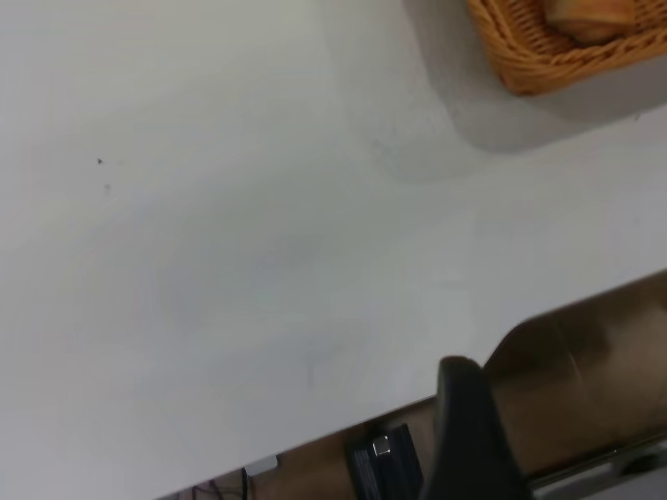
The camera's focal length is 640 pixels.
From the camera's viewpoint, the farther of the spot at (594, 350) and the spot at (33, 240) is the spot at (594, 350).
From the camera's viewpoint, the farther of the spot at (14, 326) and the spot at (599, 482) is the spot at (599, 482).
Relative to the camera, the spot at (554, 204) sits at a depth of 0.397 m.
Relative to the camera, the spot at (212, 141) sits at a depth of 0.425 m.
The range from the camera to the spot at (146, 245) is 0.405 m.
